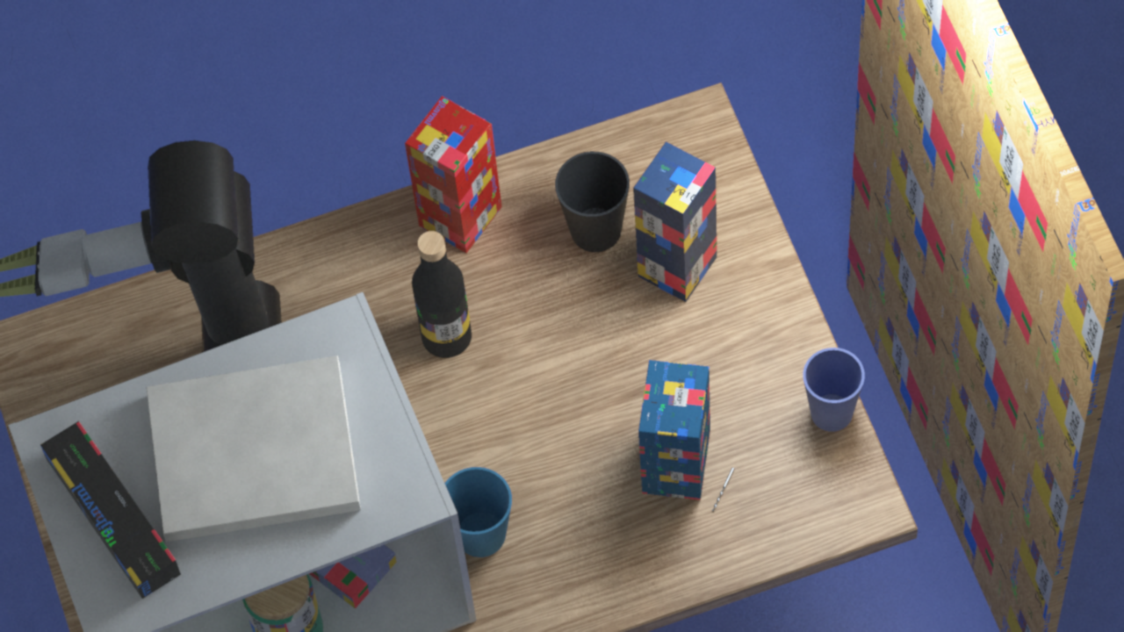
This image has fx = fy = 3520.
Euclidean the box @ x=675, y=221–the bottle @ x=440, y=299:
0.9 ft
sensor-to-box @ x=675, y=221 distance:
13.1 ft
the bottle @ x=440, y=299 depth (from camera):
13.2 ft
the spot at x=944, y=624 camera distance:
15.4 ft
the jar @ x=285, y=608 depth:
12.6 ft
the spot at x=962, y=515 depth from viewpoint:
15.3 ft
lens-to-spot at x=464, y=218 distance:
13.6 ft
